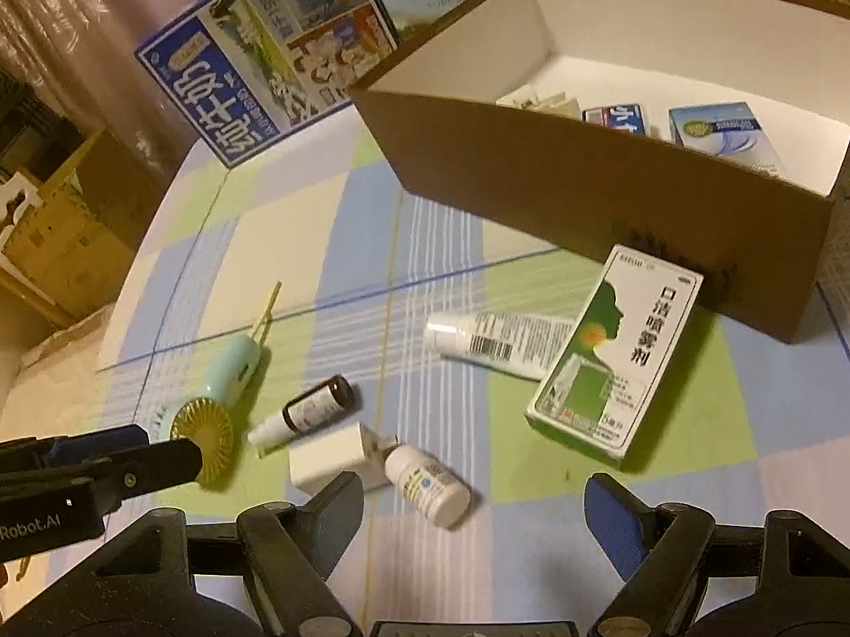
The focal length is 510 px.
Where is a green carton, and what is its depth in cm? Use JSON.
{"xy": [616, 352], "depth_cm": 25.6}
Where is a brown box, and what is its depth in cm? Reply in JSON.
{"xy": [584, 187], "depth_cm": 27.4}
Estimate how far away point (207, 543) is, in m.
0.080
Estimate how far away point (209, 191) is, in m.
0.590
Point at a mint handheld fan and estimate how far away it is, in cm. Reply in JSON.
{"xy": [216, 407], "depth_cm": 34.1}
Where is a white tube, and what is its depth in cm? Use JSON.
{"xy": [488, 342], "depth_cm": 30.6}
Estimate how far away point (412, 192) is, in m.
0.431
